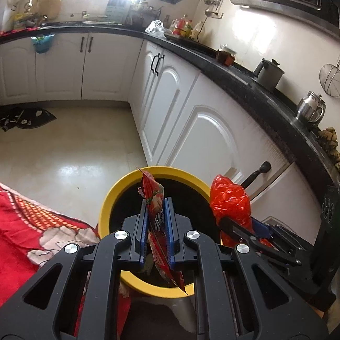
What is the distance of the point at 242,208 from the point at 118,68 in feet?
4.276

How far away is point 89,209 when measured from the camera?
0.743m

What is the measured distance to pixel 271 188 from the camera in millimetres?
282

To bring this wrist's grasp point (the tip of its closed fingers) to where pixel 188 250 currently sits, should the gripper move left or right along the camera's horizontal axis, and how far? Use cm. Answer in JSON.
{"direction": "right", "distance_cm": 2.2}

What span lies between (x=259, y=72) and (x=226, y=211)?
779 mm

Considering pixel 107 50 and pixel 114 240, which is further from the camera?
pixel 107 50

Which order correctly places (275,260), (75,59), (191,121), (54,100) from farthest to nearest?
(54,100) > (75,59) > (191,121) > (275,260)

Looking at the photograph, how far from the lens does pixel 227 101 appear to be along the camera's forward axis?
374 millimetres

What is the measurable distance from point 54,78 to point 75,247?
1393mm

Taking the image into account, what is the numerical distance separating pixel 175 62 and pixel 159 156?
17.50 inches

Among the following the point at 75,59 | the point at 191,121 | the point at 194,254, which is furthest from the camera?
the point at 75,59

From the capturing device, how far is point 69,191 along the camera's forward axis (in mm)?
752

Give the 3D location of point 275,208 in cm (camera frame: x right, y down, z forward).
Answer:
(21.7, 7.7, 27.1)

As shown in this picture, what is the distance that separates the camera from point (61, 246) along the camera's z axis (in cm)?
14.5

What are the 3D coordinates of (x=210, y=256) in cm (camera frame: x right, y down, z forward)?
(1.9, 3.8, 6.3)

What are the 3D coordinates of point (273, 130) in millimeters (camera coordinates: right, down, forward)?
(192, -70, 244)

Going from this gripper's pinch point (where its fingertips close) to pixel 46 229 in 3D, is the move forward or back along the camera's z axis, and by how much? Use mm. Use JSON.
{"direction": "forward", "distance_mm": 19}

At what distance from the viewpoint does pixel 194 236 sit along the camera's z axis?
77 millimetres

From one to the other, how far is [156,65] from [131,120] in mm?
658

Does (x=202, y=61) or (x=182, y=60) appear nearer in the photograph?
(x=202, y=61)

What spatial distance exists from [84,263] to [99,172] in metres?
0.928

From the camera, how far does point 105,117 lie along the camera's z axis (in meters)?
1.230

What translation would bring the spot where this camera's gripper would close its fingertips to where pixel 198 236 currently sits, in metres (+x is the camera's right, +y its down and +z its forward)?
(0.028, 0.002, -0.053)

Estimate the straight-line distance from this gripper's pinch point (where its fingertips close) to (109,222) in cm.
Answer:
16.2

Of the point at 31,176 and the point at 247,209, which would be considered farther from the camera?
the point at 31,176

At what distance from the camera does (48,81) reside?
2.819 feet

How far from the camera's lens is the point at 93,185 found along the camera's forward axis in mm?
836
